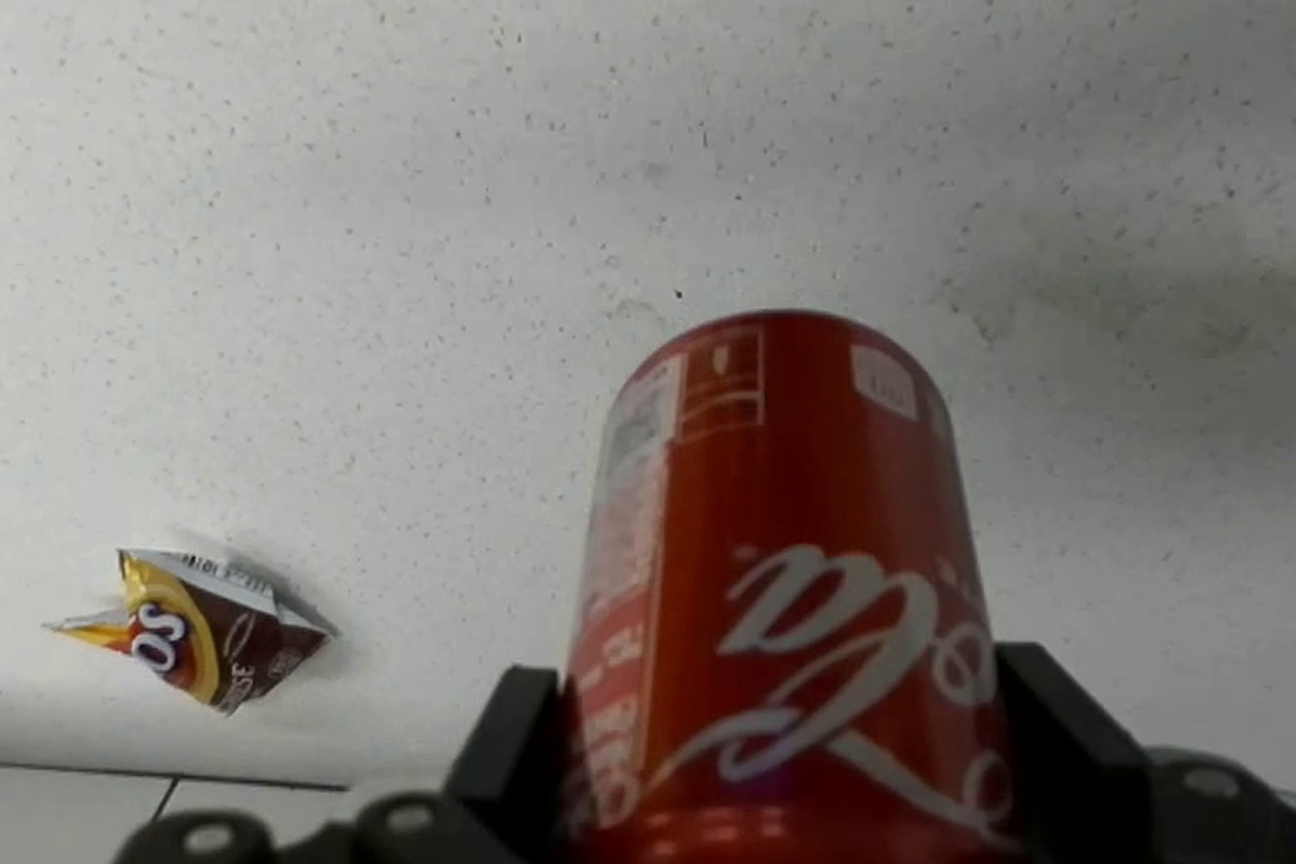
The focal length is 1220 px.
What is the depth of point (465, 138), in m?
0.490
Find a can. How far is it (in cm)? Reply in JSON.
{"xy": [784, 798], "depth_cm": 12.7}
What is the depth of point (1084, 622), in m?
0.579
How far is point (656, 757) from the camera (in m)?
0.136
